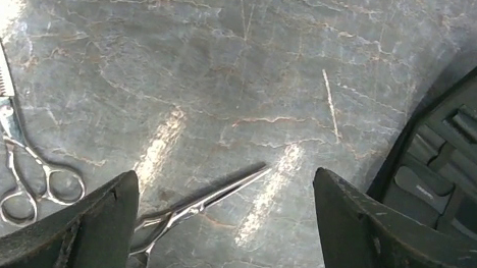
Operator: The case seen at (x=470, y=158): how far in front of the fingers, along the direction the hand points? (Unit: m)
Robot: 0.155 meters
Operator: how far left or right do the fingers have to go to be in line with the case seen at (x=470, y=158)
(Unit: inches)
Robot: Right: 9.8 inches
